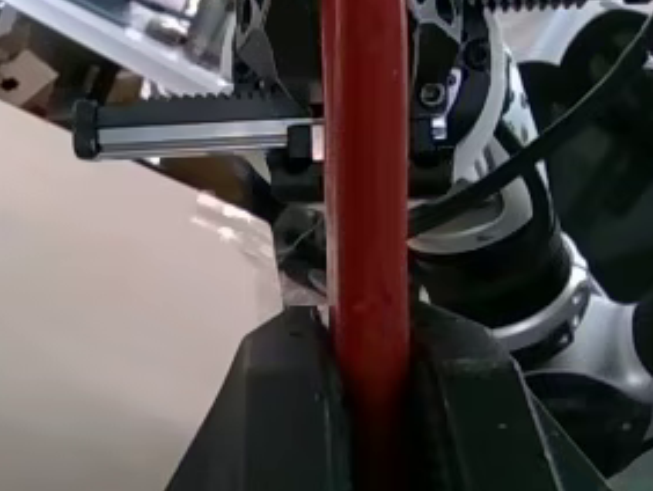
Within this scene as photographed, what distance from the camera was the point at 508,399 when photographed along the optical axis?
7.1cm

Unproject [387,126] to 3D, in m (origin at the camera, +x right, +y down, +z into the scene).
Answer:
(0.005, -0.010, 0.074)

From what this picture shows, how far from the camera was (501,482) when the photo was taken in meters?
0.064

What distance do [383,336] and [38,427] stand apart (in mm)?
294

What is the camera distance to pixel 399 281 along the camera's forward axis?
7.6 cm

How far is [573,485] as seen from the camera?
0.066 metres

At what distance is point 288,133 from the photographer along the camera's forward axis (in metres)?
0.178

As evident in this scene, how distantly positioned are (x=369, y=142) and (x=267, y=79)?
105mm

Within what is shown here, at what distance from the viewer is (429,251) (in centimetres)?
33.5

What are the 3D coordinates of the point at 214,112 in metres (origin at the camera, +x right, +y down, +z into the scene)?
(-0.022, -0.026, 0.178)

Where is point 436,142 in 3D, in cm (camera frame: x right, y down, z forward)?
(2.4, -2.2, 20.2)

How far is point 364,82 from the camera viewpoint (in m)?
0.075

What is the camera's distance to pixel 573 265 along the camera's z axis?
363 mm

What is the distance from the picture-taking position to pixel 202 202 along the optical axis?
2.234 feet

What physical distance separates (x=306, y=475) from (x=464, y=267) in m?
0.279
